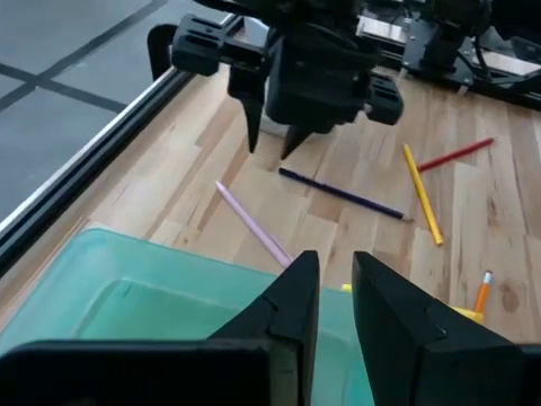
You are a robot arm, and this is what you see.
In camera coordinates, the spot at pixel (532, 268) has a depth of 38.5 cm.
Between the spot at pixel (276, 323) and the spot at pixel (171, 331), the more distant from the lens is the spot at pixel (171, 331).
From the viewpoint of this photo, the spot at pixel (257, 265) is 37.0 cm away.
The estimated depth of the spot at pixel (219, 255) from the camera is 37.6 cm.
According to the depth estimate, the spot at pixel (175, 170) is 44.9 cm from the camera.
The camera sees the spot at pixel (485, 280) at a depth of 37.0 cm.
